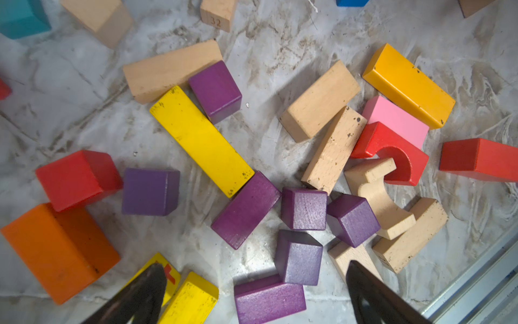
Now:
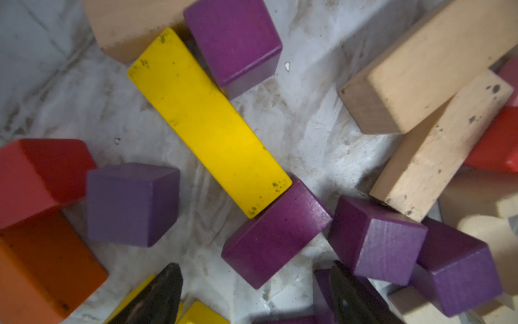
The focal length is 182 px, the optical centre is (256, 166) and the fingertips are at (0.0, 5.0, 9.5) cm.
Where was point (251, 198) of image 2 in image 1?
[229, 184]
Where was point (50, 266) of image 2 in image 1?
[83, 244]
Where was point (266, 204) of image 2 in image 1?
[239, 187]
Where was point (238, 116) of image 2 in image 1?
[219, 133]
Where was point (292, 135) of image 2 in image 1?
[253, 145]
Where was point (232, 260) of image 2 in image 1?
[218, 228]
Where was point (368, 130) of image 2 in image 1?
[297, 140]
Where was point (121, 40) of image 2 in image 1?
[146, 92]
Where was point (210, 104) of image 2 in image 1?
[201, 126]
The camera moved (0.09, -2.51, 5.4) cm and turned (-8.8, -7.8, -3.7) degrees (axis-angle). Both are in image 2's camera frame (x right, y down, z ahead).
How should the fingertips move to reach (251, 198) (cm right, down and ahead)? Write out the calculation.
In image 1: (229, 184)
Lens distortion: small
Corrected for the turn = (229, 184) rotated by (8.8, 7.8, 3.7) degrees = (254, 155)
Disparity in y = 155 - 198 = -43 px
Pixels from centre = 155 - 166 = -11 px
Depth = (focal length * move down - pixels from centre * move ahead) / disparity = (182 * (-2.51) - (-11) * 5.4) / (-43) = (-456.82 - (-59.4)) / (-43) = -397.42 / (-43) = 9.2 cm
Right of the camera = (x - centre x) * depth / focal length = (251 - 256) * 9.2 / 182 = -0.3 cm
Down from the camera = (y - centre y) * depth / focal length = (198 - 166) * 9.2 / 182 = 1.6 cm
From the fingertips = (right, down, depth) - fingertips = (-0.3, 1.6, 9.2) - (0.0, 5.0, 9.5) = (-0.3, -3.4, -0.3) cm
Between the fingers? no
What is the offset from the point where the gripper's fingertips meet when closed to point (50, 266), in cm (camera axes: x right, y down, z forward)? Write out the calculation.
In image 1: (83, 244)
Lens distortion: small
Corrected for the turn = (83, 244) rotated by (8.8, 7.8, 3.7) degrees = (128, 198)
Disparity in x = 128 - 50 = 78 px
Pixels from centre = 128 - 256 = -128 px
Depth = (focal length * move right - pixels from centre * move ahead) / disparity = (182 * 0.09 - (-128) * 5.4) / 78 = (16.38 - (-691.2)) / 78 = 707.58 / 78 = 9.1 cm
Right of the camera: about -10.3 cm
Down from the camera: about 4.7 cm
From the fingertips = (right, down, depth) - fingertips = (-10.3, 4.7, 9.1) - (0.0, 5.0, 9.5) = (-10.3, -0.3, -0.4) cm
Between the fingers? no
